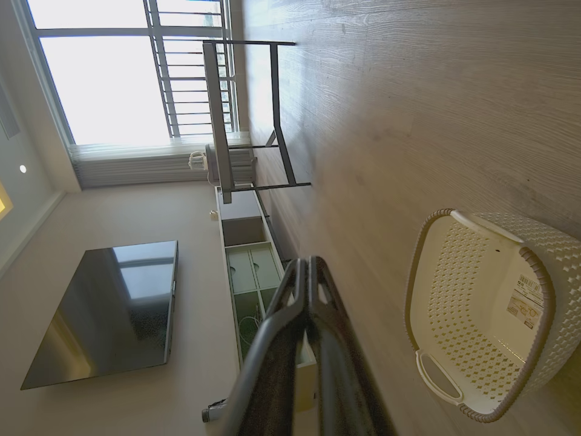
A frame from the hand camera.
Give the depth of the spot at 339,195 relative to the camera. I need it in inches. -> Roughly 48.7 inches.
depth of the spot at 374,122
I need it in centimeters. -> Roughly 92.0 centimeters.
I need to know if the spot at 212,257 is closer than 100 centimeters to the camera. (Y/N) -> N.
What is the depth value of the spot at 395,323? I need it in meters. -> Roughly 0.914 meters.
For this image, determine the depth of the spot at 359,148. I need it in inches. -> Roughly 40.8 inches.
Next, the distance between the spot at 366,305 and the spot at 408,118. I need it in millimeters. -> Roughly 672 millimeters.
